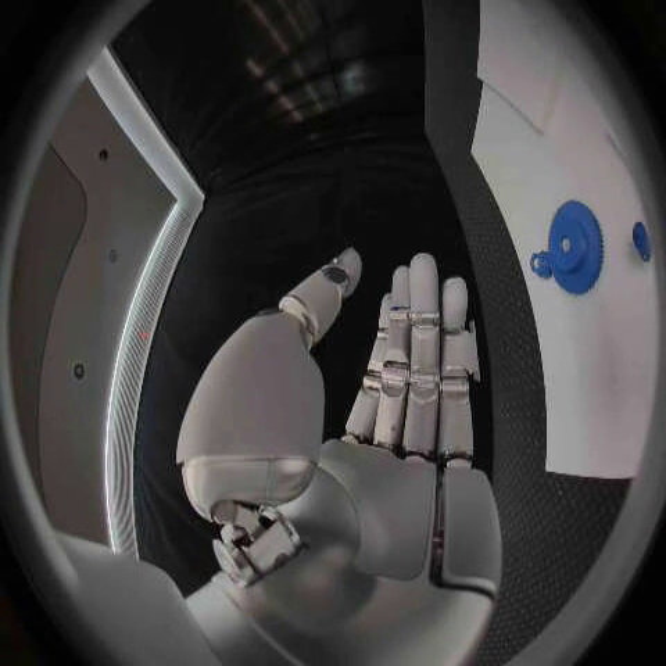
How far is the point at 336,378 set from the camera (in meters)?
0.616

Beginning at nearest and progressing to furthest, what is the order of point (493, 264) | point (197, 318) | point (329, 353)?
1. point (493, 264)
2. point (329, 353)
3. point (197, 318)

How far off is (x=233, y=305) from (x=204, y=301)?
27.2 cm

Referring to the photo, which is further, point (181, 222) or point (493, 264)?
point (181, 222)

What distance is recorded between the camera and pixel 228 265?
3.065 feet

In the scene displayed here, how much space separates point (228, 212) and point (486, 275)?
1455mm

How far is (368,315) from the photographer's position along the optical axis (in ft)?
2.112

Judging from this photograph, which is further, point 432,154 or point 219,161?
point 219,161

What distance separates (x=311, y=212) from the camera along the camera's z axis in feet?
2.798

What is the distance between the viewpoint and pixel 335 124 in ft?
2.790

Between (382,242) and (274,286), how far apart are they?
0.488m

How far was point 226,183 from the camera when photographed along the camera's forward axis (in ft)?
4.062

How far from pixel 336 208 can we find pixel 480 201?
0.701 metres

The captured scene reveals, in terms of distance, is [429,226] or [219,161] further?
[219,161]

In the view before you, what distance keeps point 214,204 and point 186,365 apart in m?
1.069

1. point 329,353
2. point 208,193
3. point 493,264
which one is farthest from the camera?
point 208,193

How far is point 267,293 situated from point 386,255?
1.723ft

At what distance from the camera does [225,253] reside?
3.194 ft

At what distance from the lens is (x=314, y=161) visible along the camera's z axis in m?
0.967

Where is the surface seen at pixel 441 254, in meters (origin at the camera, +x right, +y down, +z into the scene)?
(0.398, -0.239, 0.611)

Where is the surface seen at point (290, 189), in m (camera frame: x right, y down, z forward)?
(-0.262, -0.678, 0.951)

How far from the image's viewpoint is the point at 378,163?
0.833 m

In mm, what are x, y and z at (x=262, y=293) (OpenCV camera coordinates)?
(-330, -149, 805)
